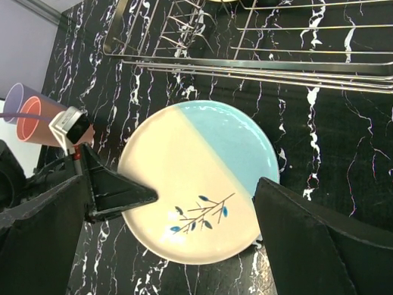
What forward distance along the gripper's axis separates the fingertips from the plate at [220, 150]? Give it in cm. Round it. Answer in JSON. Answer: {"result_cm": 16}
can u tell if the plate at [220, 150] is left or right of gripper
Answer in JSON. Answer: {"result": "right"}
